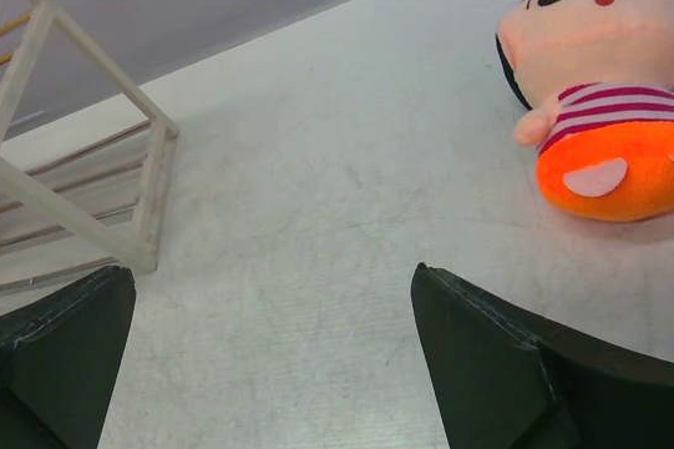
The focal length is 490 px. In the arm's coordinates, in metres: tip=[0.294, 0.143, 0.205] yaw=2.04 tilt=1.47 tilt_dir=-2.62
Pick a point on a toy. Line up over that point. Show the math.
Toy: at (587, 45)
Where the gripper would land: (426, 406)
Gap right in the image ≈ 0.143 m
Gap up in the image ≈ 0.174 m
Image right, in the arm's axes = (cos(yaw), sin(yaw)) = (cos(2.04), sin(2.04)) = (-0.452, 0.892)
Image up, in the arm's axes = (-sin(yaw), cos(yaw)) = (-0.892, -0.452)
Move = gap right × image right + gap up × image up = 0.143 × (-0.452, 0.892) + 0.174 × (-0.892, -0.452) = (-0.220, 0.049) m
Goal = tip + move = (0.294, 0.143) + (-0.220, 0.049) = (0.074, 0.192) m
Length of the move = √((-0.220)² + 0.049²) = 0.225 m
Lined up already (within 0.02 m)? 0.225 ≥ 0.02, so no
